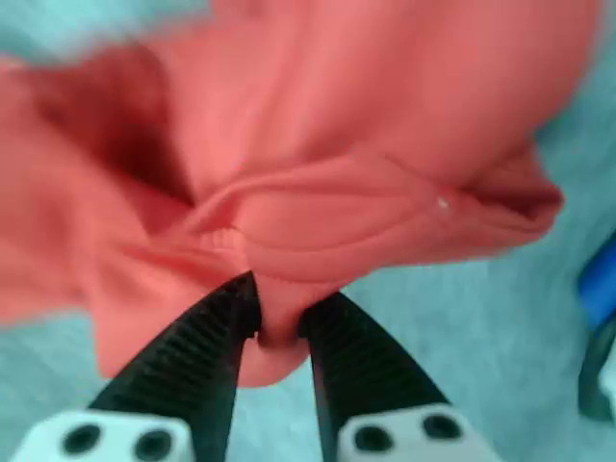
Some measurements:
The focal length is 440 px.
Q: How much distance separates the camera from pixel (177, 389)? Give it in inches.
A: Pixel (177, 389) sits about 3.4 in away.
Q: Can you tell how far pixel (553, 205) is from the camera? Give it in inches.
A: That's 6.0 in.
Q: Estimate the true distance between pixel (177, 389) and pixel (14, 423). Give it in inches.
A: Just about 8.5 in.
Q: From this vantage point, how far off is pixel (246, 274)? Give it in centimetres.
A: I'd estimate 13.5 cm.
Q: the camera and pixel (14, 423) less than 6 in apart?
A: no
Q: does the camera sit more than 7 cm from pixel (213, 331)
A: yes
